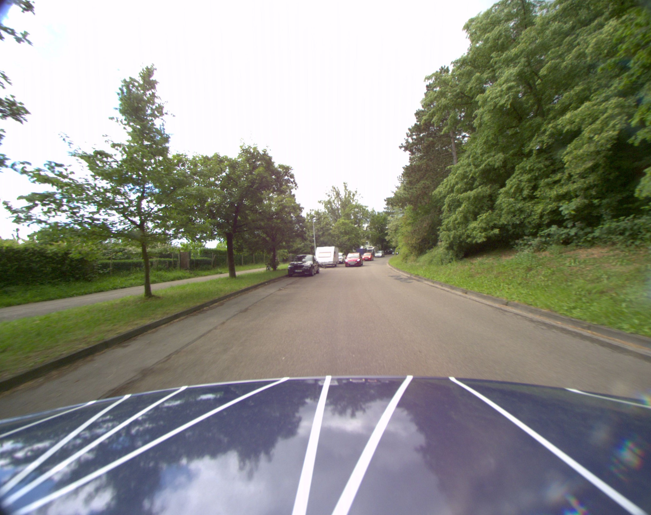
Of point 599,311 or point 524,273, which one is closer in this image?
point 599,311

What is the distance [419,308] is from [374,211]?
6469 cm

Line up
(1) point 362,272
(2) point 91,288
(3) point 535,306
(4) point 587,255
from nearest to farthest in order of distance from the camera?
(3) point 535,306 < (4) point 587,255 < (2) point 91,288 < (1) point 362,272

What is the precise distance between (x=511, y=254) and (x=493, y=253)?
1.65 metres

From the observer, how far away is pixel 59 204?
6.93 m

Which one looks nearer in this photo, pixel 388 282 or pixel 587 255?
pixel 587 255

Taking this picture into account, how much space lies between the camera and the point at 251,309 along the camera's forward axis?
778 cm

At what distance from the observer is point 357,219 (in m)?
66.9

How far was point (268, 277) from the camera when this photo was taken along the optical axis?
54.4ft

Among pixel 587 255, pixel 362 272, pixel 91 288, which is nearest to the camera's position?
pixel 587 255

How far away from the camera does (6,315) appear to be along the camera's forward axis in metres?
8.51

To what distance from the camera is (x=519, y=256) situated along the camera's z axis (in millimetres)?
10290

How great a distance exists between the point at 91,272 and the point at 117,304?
25.0ft

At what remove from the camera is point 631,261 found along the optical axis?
20.7 ft

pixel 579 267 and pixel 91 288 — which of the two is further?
pixel 91 288

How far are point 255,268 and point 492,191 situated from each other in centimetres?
2720

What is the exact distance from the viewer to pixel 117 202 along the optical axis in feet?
24.4

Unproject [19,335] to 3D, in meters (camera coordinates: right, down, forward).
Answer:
(-6.42, 1.64, 5.15)

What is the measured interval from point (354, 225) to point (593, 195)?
57.9 m

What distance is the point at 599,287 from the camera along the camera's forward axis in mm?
5806

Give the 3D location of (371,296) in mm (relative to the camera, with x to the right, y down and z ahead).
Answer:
(2018, 1724, 10612)

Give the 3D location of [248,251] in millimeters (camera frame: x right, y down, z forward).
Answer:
(-6588, -550, 20761)

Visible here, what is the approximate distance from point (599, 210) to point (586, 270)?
2.58 m
